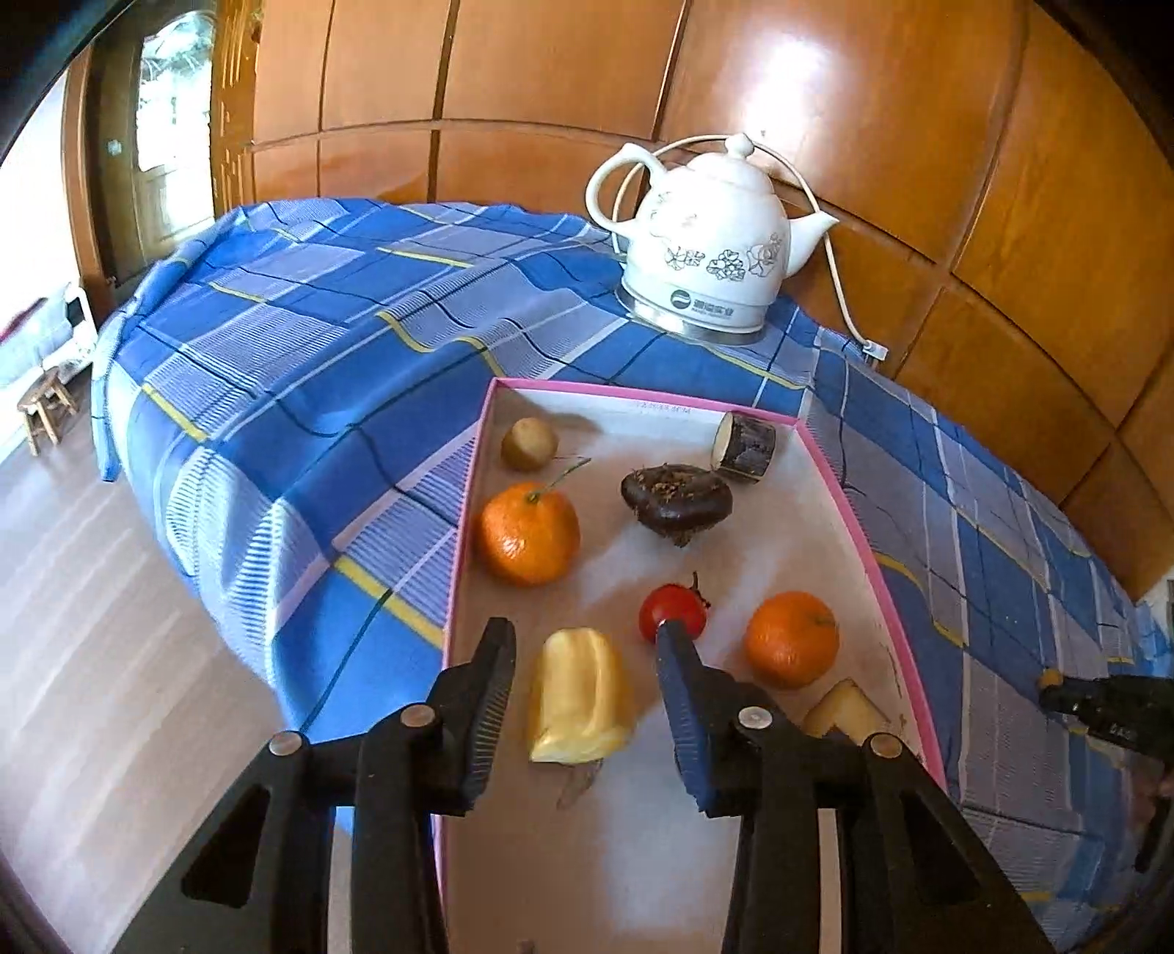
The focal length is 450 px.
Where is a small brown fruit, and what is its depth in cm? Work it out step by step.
Pixel: (529, 442)
Endpoints: (501, 444), (558, 444)
Size in pixels = 558 - 501 = 57 px
Actual size ≈ 2.7 cm
Distance = focal length × actual size / size in pixels = 450 × 2.7 / 57 = 21.3 cm
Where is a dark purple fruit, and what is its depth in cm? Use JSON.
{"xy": [677, 503], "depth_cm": 18.9}
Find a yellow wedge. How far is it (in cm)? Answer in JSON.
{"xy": [844, 712], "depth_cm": 13.4}
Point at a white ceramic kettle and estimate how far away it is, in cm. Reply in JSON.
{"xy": [709, 243], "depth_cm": 31.0}
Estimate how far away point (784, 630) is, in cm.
15.1
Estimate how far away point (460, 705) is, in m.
0.078
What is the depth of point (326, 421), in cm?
22.9
